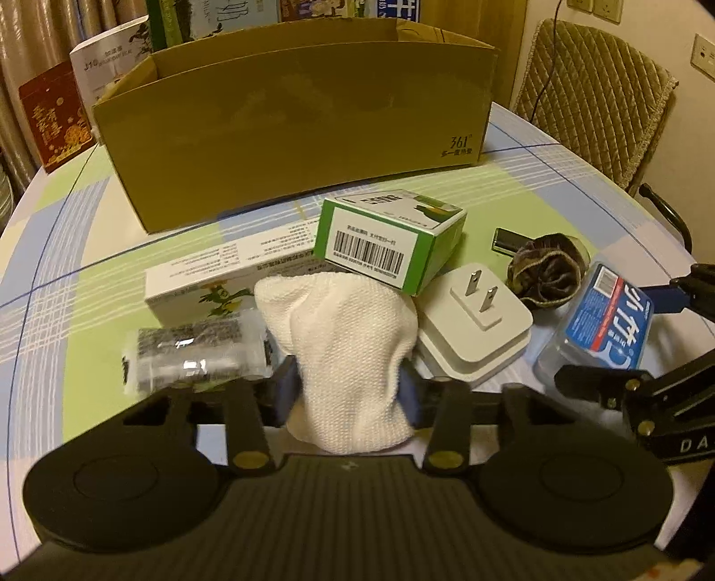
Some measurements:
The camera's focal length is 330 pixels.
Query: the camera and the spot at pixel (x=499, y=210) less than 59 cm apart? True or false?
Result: true
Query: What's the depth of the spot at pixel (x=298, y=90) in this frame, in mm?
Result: The spot at pixel (x=298, y=90) sits about 208 mm away.
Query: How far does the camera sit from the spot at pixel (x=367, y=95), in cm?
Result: Roughly 22.8 cm.
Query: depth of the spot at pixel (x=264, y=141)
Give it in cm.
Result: The depth is 23.2 cm.
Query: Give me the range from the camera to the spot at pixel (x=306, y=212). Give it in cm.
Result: Somewhere near 27.3 cm.
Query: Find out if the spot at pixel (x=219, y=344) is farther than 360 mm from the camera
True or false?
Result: false
